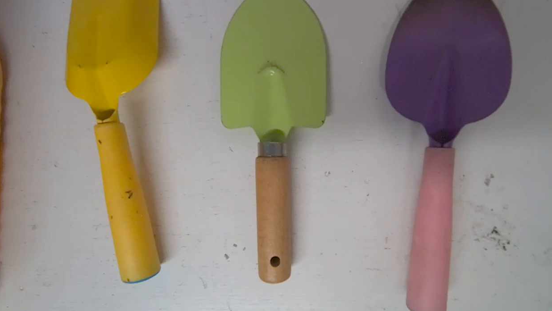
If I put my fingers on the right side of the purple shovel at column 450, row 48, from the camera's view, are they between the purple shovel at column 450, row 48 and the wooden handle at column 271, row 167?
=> No.
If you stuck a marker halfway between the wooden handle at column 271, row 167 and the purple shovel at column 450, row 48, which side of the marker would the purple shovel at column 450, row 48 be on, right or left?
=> Right.
